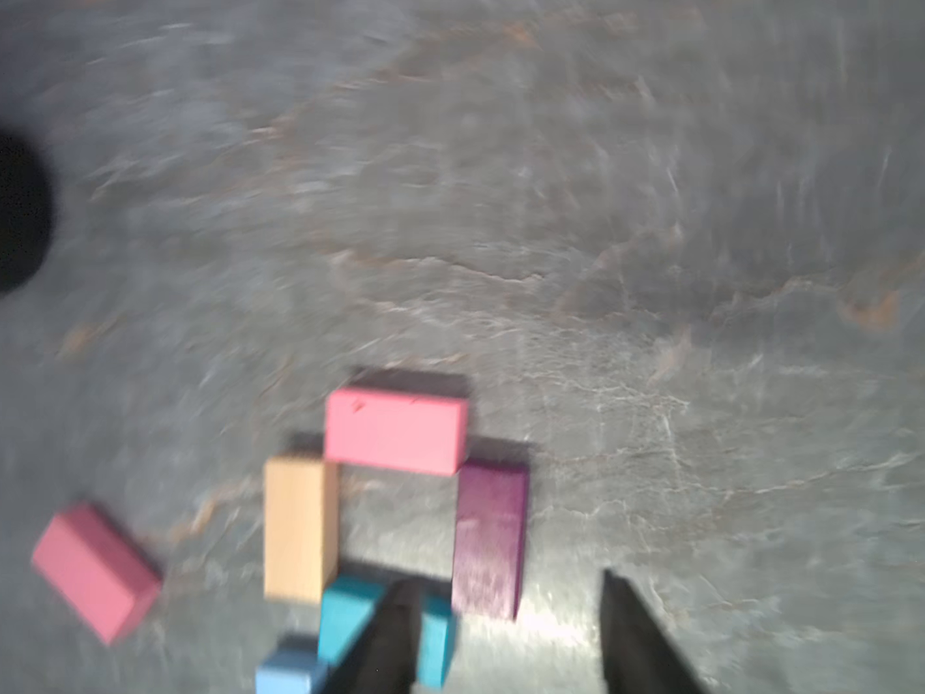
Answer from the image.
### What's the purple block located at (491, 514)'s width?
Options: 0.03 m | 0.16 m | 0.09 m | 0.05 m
0.03 m

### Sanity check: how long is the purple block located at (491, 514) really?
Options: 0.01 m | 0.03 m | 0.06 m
0.06 m

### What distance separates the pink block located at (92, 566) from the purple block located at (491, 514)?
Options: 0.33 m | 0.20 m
0.20 m

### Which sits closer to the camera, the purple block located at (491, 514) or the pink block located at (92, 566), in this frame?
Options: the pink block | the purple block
the purple block

